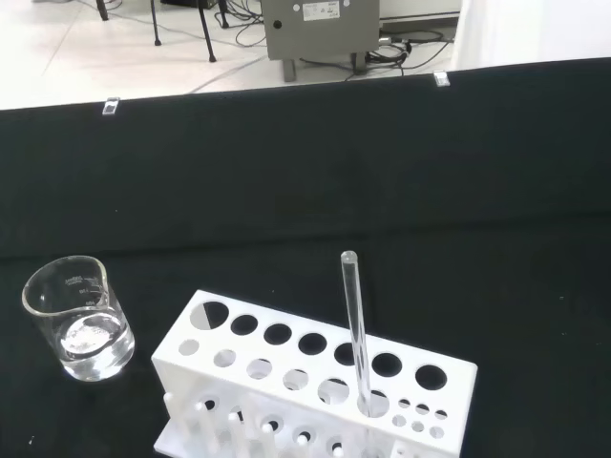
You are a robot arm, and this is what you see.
what depth is pixel (152,18) at
No need to be exact. Tell me briefly. 117in.
ok so the white test tube rack at (314,378) and pixel (317,261), which one is further away from the camera in this shot
Tell me briefly. It would be pixel (317,261).
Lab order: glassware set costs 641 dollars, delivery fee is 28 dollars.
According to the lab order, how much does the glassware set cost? The glassware set costs 641 dollars.
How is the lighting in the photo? Bright, with a washed-out background
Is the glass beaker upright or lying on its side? The beaker is standing upright.
How far back is pixel (89,212) relative to pixel (343,266), as seen by the camera? No need to be exact. Tell me briefly. by 17in
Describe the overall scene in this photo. A table covered with a black cloth holds a glass beaker on the left and a white rack with round holes near the bottom center. A clear glass rod or tube stands in the rack. Beyond the table, a pale floor with cables and a grey metal box can be seen.
